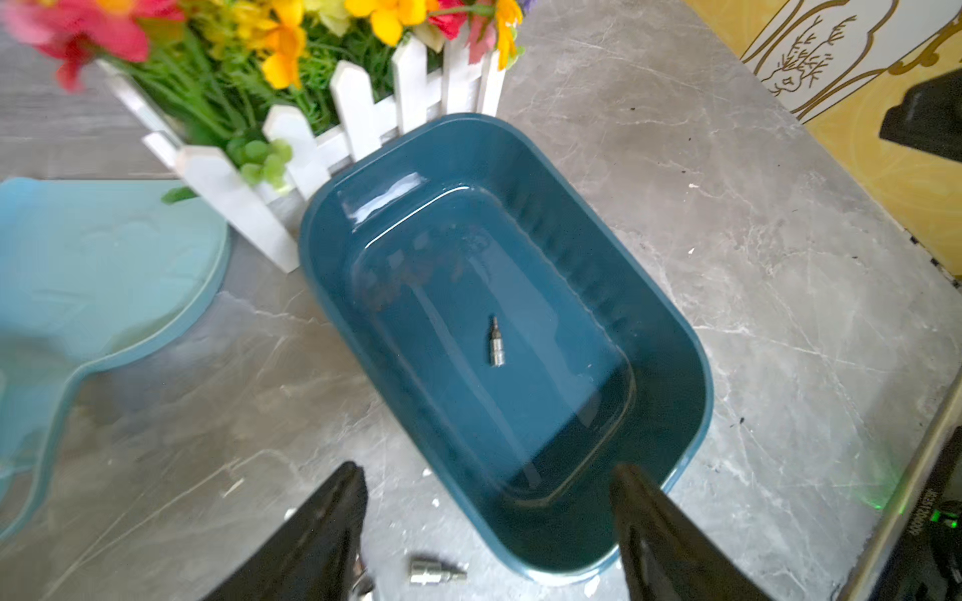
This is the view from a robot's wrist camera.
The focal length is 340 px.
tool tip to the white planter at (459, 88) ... 8.5 inches.
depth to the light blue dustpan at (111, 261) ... 8.8 inches.
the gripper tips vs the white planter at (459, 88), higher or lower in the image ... Lower.
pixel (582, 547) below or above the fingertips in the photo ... Below.
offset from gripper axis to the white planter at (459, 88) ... Left: 0.6 inches and up: 3.9 inches.
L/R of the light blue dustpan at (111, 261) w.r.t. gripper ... Left.
